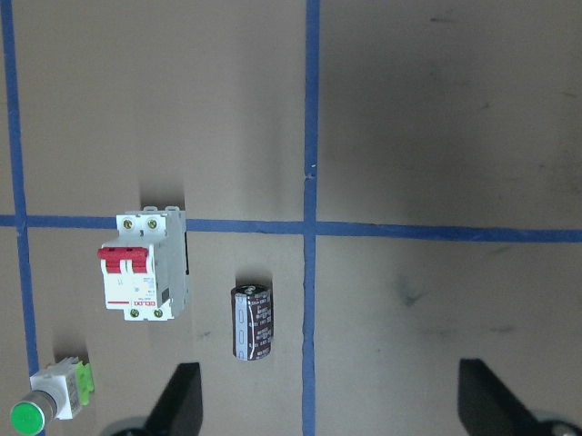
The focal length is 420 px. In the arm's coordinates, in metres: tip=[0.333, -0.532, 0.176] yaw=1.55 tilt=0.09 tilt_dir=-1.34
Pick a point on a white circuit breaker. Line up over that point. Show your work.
White circuit breaker: at (144, 262)
Going straight down, the gripper lands at: (327, 263)
Offset right in the image ≈ -0.120 m
Offset up in the image ≈ 0.016 m
Image right, in the arm's axes = (cos(yaw), sin(yaw)) = (cos(1.55), sin(1.55)) = (0.021, 1.000)
Image up, in the arm's axes = (-sin(yaw), cos(yaw)) = (-1.000, 0.021)
Move = offset right × image right + offset up × image up = -0.120 × (0.021, 1.000) + 0.016 × (-1.000, 0.021) = (-0.019, -0.120) m
Goal = tip + move = (0.333, -0.532) + (-0.019, -0.120) = (0.314, -0.652) m
Distance to move = √((-0.019)² + (-0.120)²) = 0.121 m
Already lined up (within 0.02 m)? 0.121 ≥ 0.02, so no
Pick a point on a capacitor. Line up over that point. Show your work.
Capacitor: at (251, 300)
Going straight down, the gripper lands at: (327, 263)
Offset right in the image ≈ -0.057 m
Offset up in the image ≈ -0.022 m
Image right, in the arm's axes = (cos(yaw), sin(yaw)) = (cos(1.55), sin(1.55)) = (0.021, 1.000)
Image up, in the arm's axes = (-sin(yaw), cos(yaw)) = (-1.000, 0.021)
Move = offset right × image right + offset up × image up = -0.057 × (0.021, 1.000) + (-0.022) × (-1.000, 0.021) = (0.021, -0.057) m
Goal = tip + move = (0.333, -0.532) + (0.021, -0.057) = (0.354, -0.589) m
Distance to move = √(0.021² + (-0.057)²) = 0.061 m
Already lined up (within 0.02 m)? 0.061 ≥ 0.02, so no
